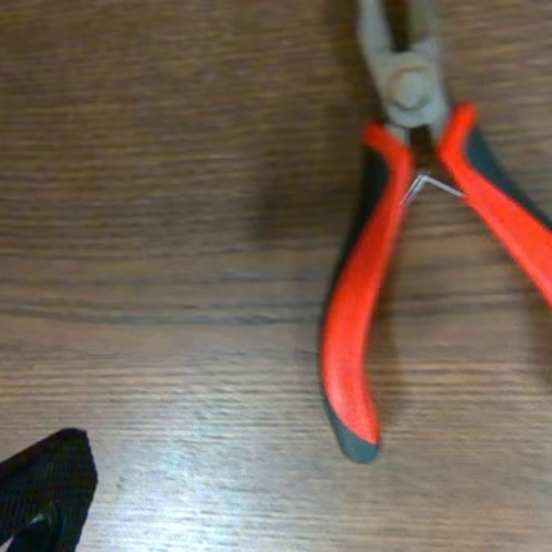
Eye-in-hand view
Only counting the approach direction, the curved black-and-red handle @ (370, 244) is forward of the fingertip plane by 3.6 centimetres.
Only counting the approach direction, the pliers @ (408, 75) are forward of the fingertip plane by 4.0 centimetres.
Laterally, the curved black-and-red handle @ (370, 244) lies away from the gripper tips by 0.9 centimetres to the right.
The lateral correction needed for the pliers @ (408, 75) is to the right.
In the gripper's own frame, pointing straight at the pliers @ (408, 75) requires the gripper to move up.
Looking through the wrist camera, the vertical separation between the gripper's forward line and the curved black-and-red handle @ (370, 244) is 2.9 centimetres up.
